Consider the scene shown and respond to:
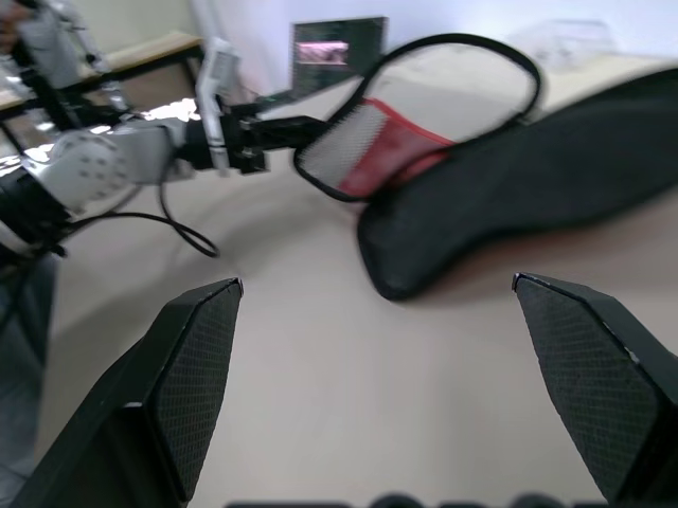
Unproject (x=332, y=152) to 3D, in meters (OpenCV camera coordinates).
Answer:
(-0.001, -0.094, 0.391)

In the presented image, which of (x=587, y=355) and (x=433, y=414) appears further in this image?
(x=433, y=414)

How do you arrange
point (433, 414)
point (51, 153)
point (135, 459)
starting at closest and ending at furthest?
point (135, 459) < point (433, 414) < point (51, 153)

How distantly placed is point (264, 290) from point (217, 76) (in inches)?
7.30

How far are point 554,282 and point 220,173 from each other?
1.089 feet

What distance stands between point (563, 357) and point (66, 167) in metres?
0.370

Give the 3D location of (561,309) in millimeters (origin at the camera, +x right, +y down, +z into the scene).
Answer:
(46, 11, 83)

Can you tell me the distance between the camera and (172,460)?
0.064m

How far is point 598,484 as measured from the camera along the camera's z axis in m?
0.072

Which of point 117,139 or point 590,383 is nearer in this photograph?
point 590,383

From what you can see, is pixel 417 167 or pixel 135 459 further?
pixel 417 167

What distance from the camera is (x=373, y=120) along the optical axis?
38.2cm

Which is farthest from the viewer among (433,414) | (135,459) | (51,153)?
(51,153)

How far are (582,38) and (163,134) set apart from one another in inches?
23.94

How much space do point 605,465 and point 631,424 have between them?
0.011 m

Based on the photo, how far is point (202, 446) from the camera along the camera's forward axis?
0.076 metres

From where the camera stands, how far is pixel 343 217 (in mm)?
396

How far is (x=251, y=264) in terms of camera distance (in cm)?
37.3

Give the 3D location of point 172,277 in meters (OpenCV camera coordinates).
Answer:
(-0.148, 0.023, 0.383)

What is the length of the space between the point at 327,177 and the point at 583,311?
1.077 feet

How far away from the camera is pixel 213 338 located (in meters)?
0.083

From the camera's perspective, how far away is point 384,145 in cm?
37.5

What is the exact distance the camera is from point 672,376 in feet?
0.198
